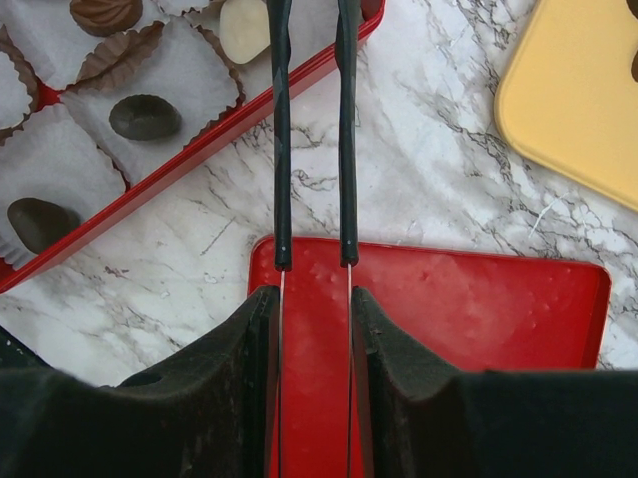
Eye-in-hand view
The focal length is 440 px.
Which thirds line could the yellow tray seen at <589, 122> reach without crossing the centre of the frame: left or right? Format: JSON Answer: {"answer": "right"}
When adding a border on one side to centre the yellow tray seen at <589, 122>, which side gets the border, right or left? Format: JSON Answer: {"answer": "right"}
